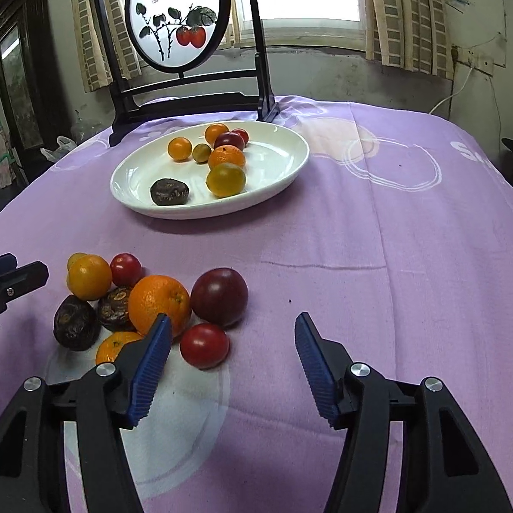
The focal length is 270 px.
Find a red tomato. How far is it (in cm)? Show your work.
Location: (205, 345)
Opposite edges: (191, 327), (217, 364)
Span in the image = √((217 - 191)² + (364 - 327)²) = 45 px
Real span ≈ 2.8 cm
Depth = focal length × real span / span in the image = 270 × 2.8 / 45 = 16.8 cm
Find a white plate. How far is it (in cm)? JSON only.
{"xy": [277, 153], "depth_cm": 34.7}
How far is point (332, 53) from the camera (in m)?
0.763
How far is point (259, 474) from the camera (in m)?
0.108
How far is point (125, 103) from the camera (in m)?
0.526
